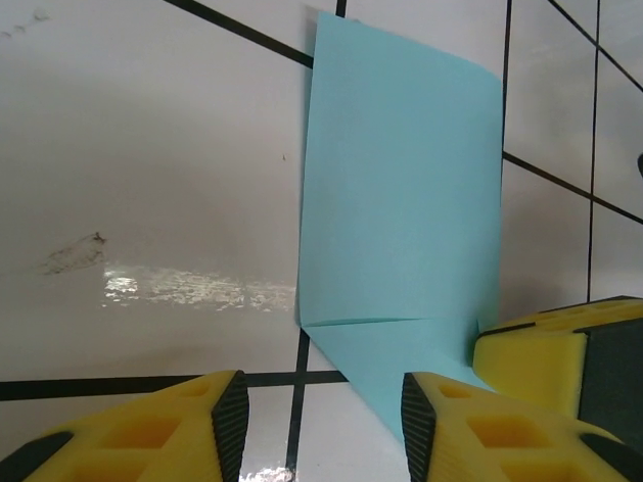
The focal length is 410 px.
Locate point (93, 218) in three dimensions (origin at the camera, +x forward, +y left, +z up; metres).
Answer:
(0.094, 0.053, 0.005)

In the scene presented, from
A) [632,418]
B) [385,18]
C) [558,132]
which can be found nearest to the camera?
[632,418]

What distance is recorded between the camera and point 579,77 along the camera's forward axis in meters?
0.243

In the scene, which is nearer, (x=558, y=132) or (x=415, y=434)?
(x=415, y=434)

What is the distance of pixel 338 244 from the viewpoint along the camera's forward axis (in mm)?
135

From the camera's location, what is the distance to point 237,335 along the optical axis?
0.114 metres

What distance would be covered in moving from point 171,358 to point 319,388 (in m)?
0.049

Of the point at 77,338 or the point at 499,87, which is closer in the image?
the point at 77,338

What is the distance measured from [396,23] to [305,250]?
0.096 m

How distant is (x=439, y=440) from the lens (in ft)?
0.237

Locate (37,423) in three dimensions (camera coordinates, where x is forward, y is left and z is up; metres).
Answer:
(0.086, 0.062, -0.040)

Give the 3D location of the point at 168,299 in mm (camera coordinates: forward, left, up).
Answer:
(103, 39, -15)

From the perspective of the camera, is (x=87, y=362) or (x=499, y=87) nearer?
(x=87, y=362)

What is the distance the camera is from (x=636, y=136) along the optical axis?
0.294 meters

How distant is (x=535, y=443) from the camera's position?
0.067m

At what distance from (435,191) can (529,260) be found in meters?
0.077

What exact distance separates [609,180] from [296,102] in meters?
0.240

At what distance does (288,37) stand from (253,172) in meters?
0.046

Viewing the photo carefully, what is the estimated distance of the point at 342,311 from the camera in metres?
0.135

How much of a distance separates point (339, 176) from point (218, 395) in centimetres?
8.2

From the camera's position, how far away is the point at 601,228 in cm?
25.5

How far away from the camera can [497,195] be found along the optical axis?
0.189 metres

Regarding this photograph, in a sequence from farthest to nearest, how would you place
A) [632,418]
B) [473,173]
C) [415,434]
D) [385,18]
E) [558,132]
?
[558,132] → [473,173] → [385,18] → [632,418] → [415,434]
